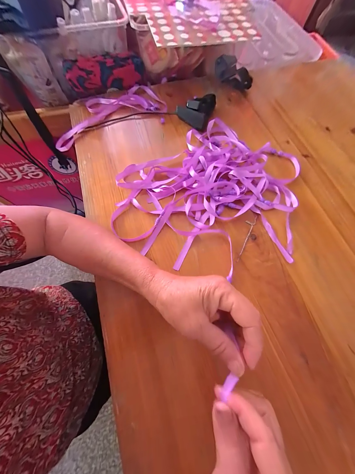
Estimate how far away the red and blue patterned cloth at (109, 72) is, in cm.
38.9
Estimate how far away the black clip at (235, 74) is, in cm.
41.8
